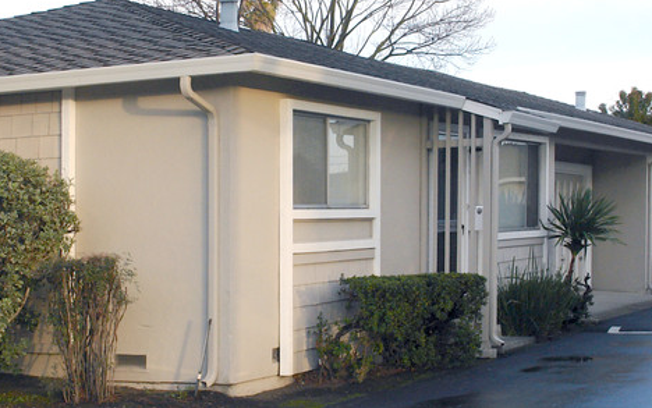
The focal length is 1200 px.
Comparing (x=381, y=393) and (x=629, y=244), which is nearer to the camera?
(x=381, y=393)

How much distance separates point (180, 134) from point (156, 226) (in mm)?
882

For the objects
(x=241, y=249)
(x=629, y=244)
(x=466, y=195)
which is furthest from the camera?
(x=629, y=244)

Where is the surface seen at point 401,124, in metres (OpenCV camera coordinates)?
(0.83, -0.88, 13.57)

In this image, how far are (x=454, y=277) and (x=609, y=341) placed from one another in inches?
123

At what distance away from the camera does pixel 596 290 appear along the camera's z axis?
2246 cm

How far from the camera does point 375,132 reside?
12925 millimetres

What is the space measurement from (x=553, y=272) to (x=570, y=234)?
1.42 metres

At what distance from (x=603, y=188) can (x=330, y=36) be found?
15.7 meters

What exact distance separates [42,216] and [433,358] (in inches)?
171

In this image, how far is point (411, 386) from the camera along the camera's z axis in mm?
11467

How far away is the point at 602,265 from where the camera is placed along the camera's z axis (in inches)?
892

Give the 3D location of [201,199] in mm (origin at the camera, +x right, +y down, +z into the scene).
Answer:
(-1128, -38, 10832)

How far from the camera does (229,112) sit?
1064 centimetres

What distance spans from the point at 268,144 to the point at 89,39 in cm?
285

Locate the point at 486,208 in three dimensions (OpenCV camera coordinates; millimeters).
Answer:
(1789, 47, 13815)

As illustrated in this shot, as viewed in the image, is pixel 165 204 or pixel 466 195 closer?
pixel 165 204

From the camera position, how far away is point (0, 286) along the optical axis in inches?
409

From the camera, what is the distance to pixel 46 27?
570 inches

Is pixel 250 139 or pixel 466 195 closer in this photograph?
pixel 250 139

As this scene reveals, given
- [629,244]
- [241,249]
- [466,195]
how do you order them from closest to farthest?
[241,249] < [466,195] < [629,244]

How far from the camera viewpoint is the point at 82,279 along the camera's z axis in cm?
1023

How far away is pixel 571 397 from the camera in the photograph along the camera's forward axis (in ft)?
35.0
